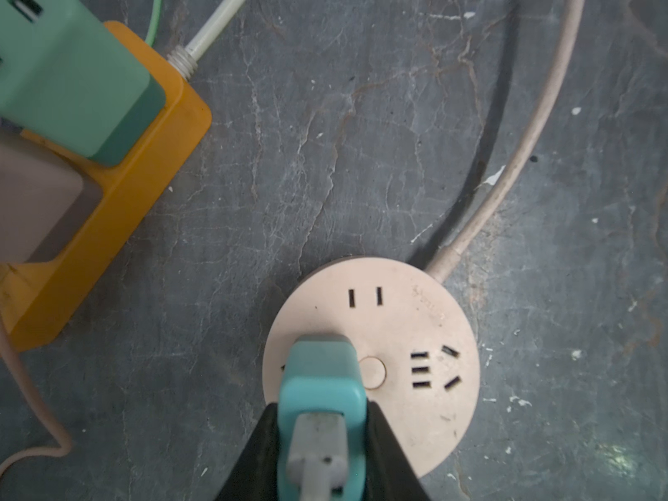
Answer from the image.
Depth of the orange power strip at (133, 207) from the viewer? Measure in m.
approx. 0.142 m
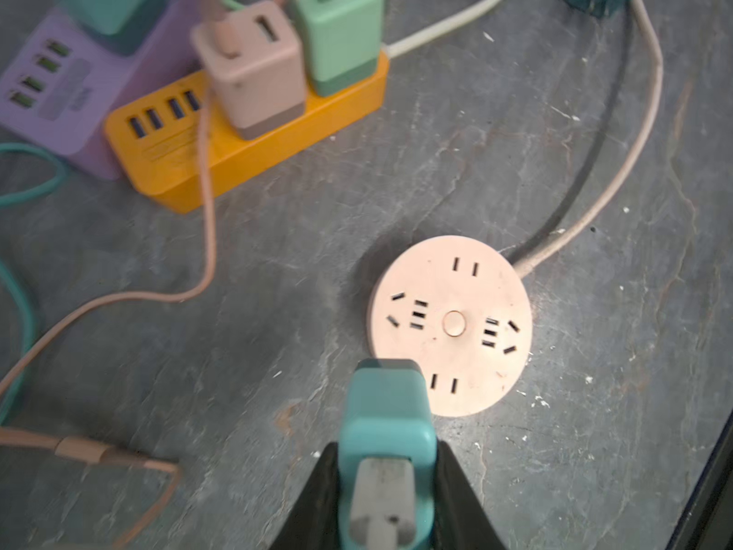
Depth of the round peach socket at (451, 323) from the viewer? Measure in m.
approx. 0.180 m
